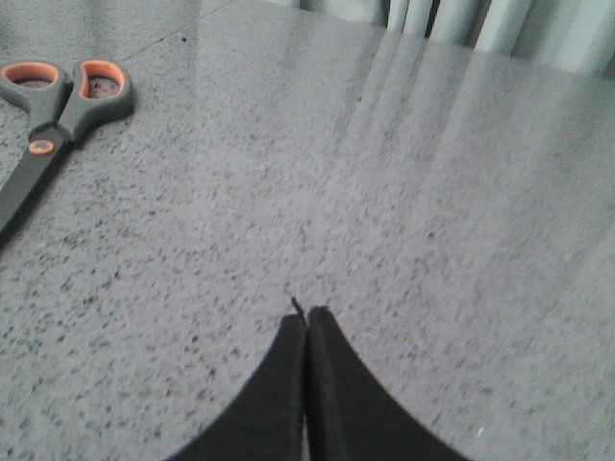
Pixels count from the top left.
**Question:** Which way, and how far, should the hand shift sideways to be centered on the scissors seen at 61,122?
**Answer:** Probably 132 mm left.

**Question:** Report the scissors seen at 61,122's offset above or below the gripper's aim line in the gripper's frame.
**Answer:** It's 31 mm up.

